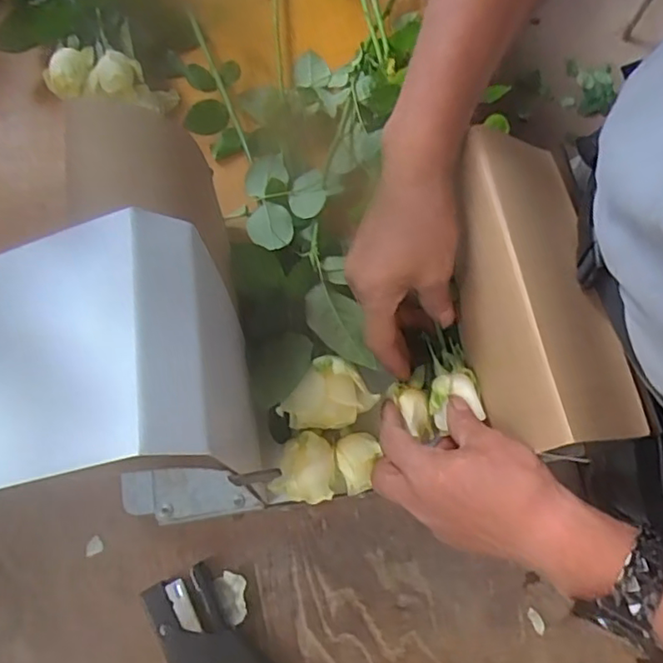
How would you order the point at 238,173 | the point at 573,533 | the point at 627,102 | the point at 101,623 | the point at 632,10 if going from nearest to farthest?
the point at 573,533 → the point at 627,102 → the point at 101,623 → the point at 238,173 → the point at 632,10

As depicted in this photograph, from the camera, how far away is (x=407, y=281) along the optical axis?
40.6 cm

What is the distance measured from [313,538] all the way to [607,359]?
0.256 meters

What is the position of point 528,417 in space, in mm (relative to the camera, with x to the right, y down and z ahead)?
(123, 54, 377)

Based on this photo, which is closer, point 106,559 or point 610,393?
point 610,393

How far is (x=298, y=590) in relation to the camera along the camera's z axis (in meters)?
0.462

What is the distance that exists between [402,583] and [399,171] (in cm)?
30.8

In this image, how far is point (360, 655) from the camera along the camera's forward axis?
1.469 feet

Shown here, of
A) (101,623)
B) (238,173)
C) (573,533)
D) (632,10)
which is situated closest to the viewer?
(573,533)

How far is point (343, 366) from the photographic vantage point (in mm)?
430

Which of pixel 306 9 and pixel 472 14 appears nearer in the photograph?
pixel 472 14

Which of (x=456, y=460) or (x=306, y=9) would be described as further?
(x=306, y=9)

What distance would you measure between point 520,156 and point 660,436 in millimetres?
203

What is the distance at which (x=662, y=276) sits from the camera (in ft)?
0.958

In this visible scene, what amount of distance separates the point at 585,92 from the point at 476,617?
1446mm

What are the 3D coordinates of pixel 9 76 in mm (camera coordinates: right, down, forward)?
(-319, -253, 598)

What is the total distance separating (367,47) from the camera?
608mm

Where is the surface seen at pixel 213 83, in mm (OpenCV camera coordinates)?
(-115, -241, 588)

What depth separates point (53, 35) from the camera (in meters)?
0.582

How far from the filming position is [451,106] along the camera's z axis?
0.368 m

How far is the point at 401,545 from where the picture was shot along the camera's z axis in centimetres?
47.7

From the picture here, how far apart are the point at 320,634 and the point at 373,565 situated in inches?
2.48

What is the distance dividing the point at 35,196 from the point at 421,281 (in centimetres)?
37.6
